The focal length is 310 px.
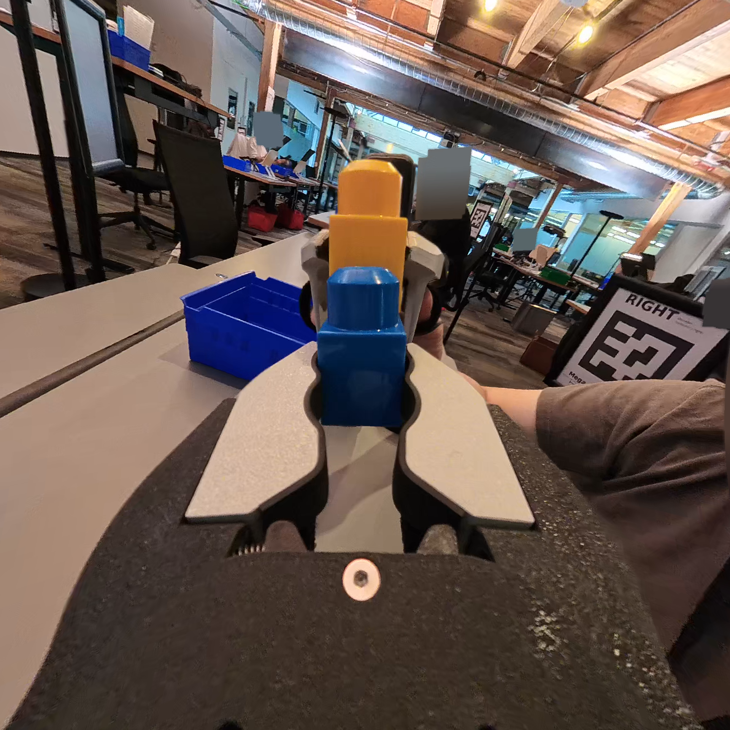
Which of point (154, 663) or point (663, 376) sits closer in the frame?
point (154, 663)

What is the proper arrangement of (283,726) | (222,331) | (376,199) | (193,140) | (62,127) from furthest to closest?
(62,127) > (193,140) > (222,331) > (376,199) > (283,726)

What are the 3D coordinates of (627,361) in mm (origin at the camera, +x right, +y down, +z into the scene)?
(587, -7, 686)

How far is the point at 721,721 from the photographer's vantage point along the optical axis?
0.218 meters

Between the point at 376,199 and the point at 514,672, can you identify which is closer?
the point at 514,672

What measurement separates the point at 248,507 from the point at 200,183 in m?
1.546

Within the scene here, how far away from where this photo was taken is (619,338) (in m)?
0.697

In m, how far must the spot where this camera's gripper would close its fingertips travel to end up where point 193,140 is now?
1.516

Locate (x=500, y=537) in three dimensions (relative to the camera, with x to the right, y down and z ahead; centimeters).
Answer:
(2.6, 3.4, 6.0)

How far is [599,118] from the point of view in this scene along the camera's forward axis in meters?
4.508

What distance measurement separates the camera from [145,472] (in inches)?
12.04

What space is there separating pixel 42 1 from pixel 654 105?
792.0 cm

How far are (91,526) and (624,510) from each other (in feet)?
1.662

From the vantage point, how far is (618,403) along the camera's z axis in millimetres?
350

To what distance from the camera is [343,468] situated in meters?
0.390

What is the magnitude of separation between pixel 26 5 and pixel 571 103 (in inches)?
239.62

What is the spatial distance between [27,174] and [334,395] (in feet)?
17.679

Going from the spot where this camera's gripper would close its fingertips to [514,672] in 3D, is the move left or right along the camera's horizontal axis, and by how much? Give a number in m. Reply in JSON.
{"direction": "right", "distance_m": 0.021}

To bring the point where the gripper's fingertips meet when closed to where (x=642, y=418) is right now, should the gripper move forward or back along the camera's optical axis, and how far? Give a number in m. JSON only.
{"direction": "forward", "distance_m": 0.183}

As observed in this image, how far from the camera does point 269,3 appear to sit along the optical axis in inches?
167.06

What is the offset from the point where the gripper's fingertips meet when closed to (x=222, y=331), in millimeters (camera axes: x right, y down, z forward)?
(-198, -39, 285)

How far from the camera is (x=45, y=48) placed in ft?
5.087

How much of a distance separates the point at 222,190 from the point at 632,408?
5.459ft

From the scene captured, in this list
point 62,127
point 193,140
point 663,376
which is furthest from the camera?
point 62,127

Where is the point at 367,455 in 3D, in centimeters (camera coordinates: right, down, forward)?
(0.3, 12.5, 42.3)

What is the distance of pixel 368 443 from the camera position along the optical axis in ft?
1.461

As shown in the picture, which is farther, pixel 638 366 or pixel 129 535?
pixel 638 366
